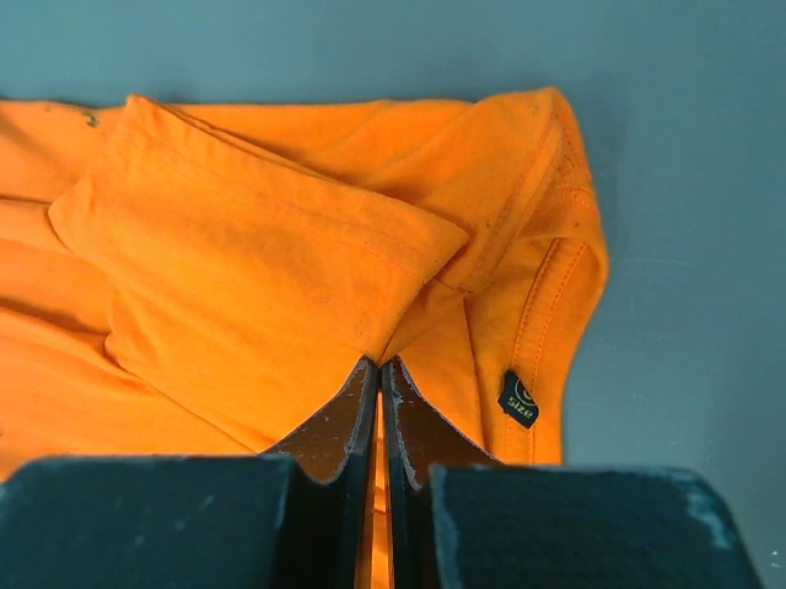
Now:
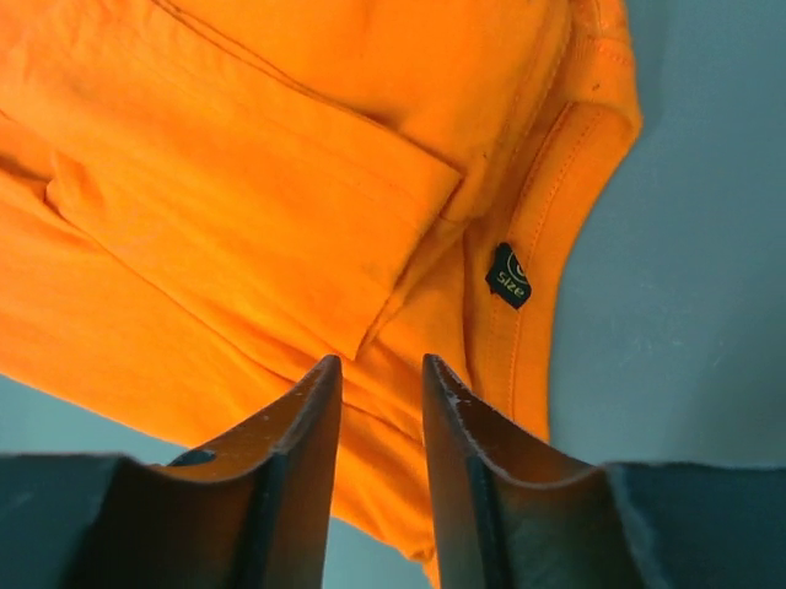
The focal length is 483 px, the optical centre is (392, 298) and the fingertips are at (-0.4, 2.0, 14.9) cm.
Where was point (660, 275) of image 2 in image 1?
[649, 386]
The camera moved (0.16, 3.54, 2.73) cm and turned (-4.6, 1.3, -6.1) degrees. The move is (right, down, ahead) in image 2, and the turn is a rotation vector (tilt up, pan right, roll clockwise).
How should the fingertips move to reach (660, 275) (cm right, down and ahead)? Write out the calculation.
Same point in image 1: (649, 386)
Lens distortion: small
Without the rotation = (649, 386) rotated by (4.6, -1.3, 6.1) degrees = (623, 371)
Parallax in y = 371 - 275 = 96 px
Pixels from centre = 371 - 298 = 73 px
Depth = (focal length × move down - pixels from centre × move ahead) / parallax = (483 × 3.54 - 73 × 2.73) / 96 = (1709.82 - 199.29) / 96 = 1510.53 / 96 = 15.7 cm
Right of the camera = (x - centre x) × depth / focal length = (660 - 392) × 15.7 / 483 = 8.7 cm
Down from the camera = (y - centre y) × depth / focal length = (275 - 298) × 15.7 / 483 = -0.7 cm
Offset = (right, down, depth) - fingertips = (8.7, -0.7, 15.7) - (-0.4, 2.0, 14.9) = (9.1, -2.7, 0.8) cm
Between the fingers? no
